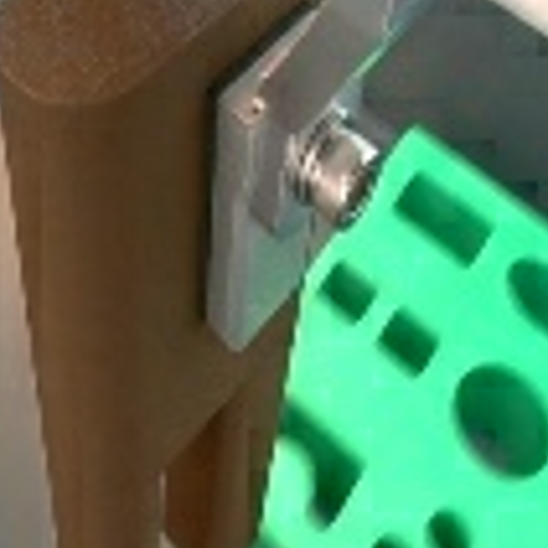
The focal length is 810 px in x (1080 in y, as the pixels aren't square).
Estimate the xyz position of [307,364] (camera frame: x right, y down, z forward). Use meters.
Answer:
(0.017, 0.036, 0.434)

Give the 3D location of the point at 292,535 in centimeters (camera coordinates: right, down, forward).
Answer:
(0.8, 9.4, 38.5)

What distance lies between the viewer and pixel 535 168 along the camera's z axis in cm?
54.9

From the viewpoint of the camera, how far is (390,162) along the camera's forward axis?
51.4 cm

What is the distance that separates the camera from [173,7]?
0.352 ft

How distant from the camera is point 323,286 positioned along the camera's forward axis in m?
0.463

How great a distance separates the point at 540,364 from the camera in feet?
1.504

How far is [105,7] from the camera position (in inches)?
4.17

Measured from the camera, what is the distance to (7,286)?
0.485m

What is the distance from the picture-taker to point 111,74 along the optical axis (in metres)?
0.100

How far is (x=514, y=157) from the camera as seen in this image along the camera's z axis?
55.5 centimetres
